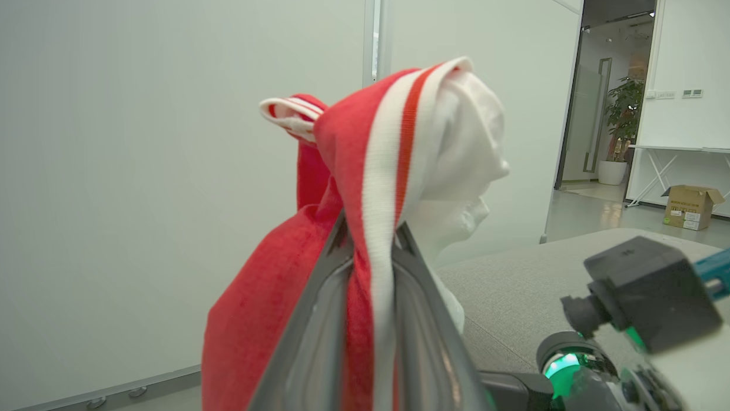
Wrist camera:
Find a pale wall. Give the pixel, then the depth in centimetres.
column 102, row 171, 54.2 cm
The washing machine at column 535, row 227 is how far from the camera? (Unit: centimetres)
No washing machine visible.
